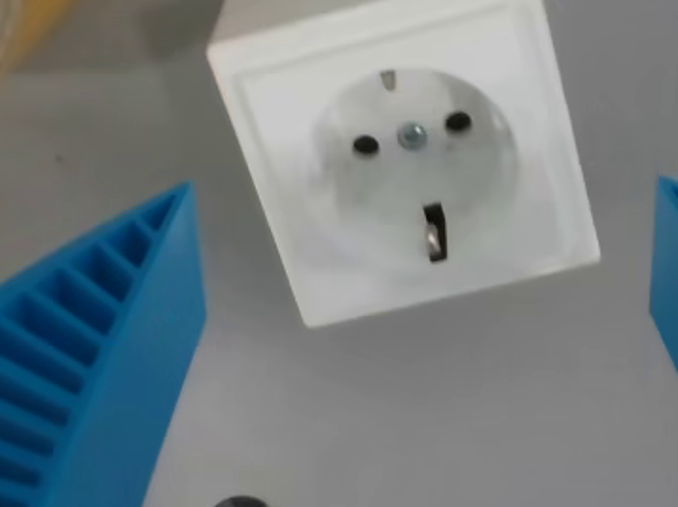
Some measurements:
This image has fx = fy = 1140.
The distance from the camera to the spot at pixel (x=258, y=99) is 20.8 cm.
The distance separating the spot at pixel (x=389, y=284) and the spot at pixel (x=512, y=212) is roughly 2.9 cm.
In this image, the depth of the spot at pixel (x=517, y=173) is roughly 20.9 cm.
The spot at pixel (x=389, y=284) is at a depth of 22.3 cm.
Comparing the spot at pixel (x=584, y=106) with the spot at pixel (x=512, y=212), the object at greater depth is the spot at pixel (x=584, y=106).
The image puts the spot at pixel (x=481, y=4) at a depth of 19.9 cm.
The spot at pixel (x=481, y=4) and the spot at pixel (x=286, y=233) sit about 5.7 cm from each other.
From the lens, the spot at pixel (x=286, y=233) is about 22.0 cm away.
